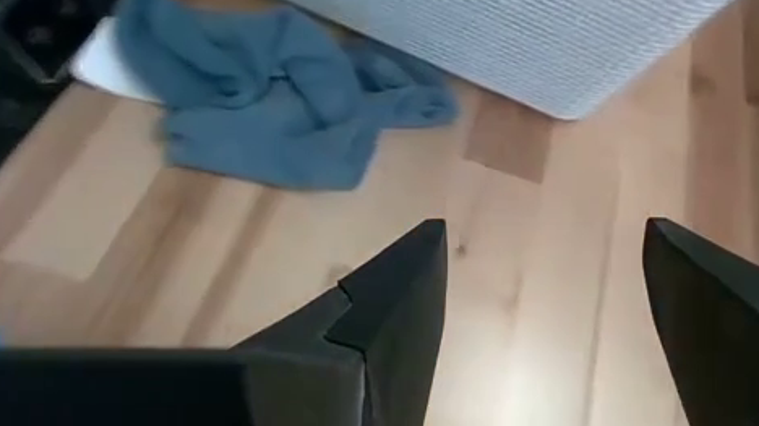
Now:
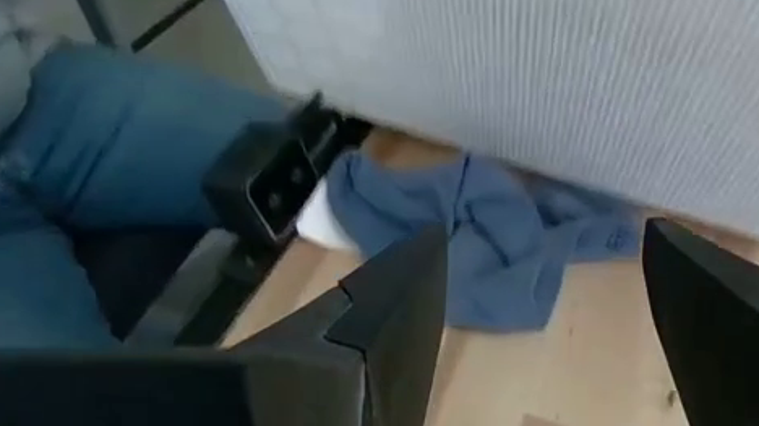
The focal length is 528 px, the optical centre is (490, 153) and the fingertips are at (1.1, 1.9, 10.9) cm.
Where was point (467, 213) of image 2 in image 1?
[283, 70]
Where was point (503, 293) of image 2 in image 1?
[316, 155]
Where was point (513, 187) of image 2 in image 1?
[333, 49]
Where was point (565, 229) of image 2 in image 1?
[384, 96]
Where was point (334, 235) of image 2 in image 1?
[126, 82]
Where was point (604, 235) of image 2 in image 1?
[421, 104]
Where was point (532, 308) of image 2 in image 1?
[344, 170]
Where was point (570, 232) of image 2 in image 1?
[389, 99]
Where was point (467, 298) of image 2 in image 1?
[277, 157]
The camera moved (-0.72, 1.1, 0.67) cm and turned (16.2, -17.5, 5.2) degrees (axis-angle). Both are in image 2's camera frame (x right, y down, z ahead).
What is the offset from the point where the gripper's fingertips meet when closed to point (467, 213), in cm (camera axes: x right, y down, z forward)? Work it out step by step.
In image 1: (283, 70)
Lens distortion: small
With the camera's turn undone = (283, 70) rotated by (-16.2, 17.5, -5.2) degrees = (455, 233)
Parallax in y = 233 − 213 = 20 px
Pixels from centre = 233 − 153 = 80 px
Depth = (focal length × move down − pixels from centre × move ahead) / parallax = (528 × 1.1 − 80 × 0.67) / 20 = (580.8 − 53.6) / 20 = 527.2 / 20 = 26.4 cm
Right of the camera = (x − centre x) × depth / focal length = (467 − 490) × 26.4 / 528 = -1.1 cm
Down from the camera = (y − centre y) × depth / focal length = (213 − 153) × 26.4 / 528 = 3.0 cm
Offset = (right, down, depth) − fingertips = (-1.1, 3.0, 26.4) − (1.1, 1.9, 10.9) = (-2.2, 1.1, 15.5) cm
Between the fingers? no
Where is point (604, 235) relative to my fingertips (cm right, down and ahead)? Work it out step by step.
In image 1: (421, 104)
Lens distortion: small
With the camera's turn undone = (421, 104) rotated by (-16.2, 17.5, -5.2) degrees = (587, 255)
Parallax in y = 255 − 235 = 20 px
Pixels from centre = 255 − 153 = 102 px
Depth = (focal length × move down − pixels from centre × move ahead) / parallax = (528 × 1.1 − 102 × 0.67) / 20 = (580.8 − 68.34) / 20 = 512.46 / 20 = 25.6 cm
Right of the camera = (x − centre x) × depth / focal length = (604 − 490) × 25.6 / 528 = 5.5 cm
Down from the camera = (y − centre y) × depth / focal length = (235 − 153) × 25.6 / 528 = 4.0 cm
Offset = (right, down, depth) − fingertips = (5.5, 4.0, 25.6) − (1.1, 1.9, 10.9) = (4.4, 2.1, 14.7) cm
Between the fingers? no
